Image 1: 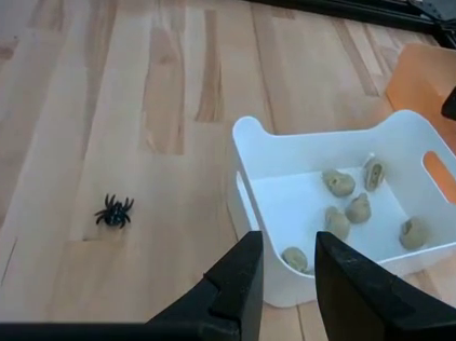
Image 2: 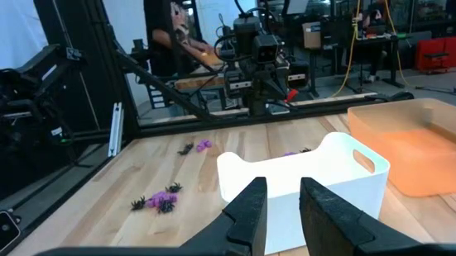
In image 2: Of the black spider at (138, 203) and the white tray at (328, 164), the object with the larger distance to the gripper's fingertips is the black spider.
